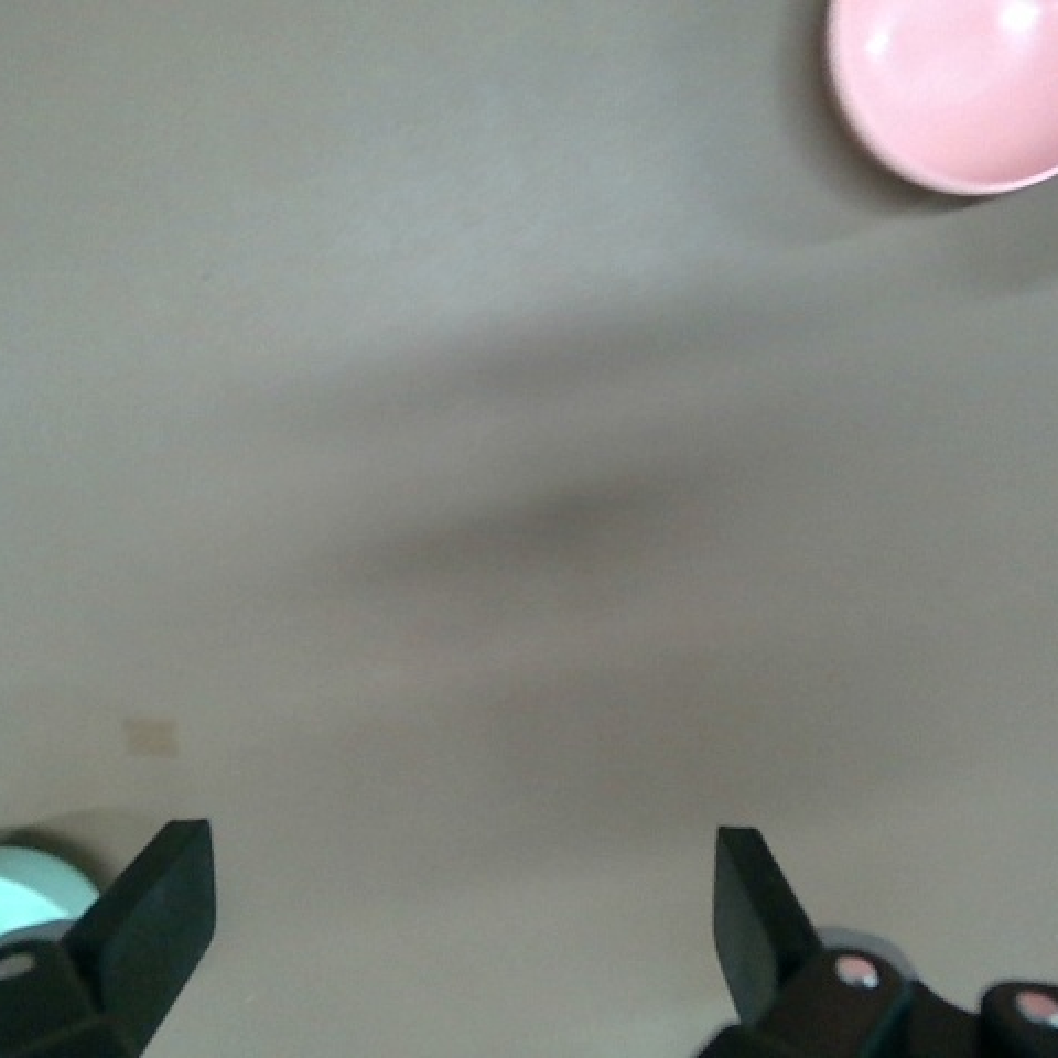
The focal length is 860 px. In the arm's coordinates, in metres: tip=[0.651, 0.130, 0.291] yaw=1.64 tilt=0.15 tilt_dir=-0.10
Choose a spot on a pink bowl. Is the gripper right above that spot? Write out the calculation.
Pink bowl: at (979, 98)
Going straight down, the gripper lands at: (514, 501)
Offset right in the image ≈ 0.214 m
Offset up in the image ≈ 0.189 m
Image right, in the arm's axes = (cos(yaw), sin(yaw)) = (cos(1.64), sin(1.64)) = (-0.069, 0.998)
Image up, in the arm's axes = (-sin(yaw), cos(yaw)) = (-0.998, -0.069)
Move = offset right × image right + offset up × image up = 0.214 × (-0.069, 0.998) + 0.189 × (-0.998, -0.069) = (-0.203, 0.201) m
Target = tip + move = (0.651, 0.130) + (-0.203, 0.201) = (0.448, 0.331) m
Length of the move = √((-0.203)² + 0.201²) = 0.286 m
Lined up (within 0.02 m)? 0.286 ≥ 0.02, so no
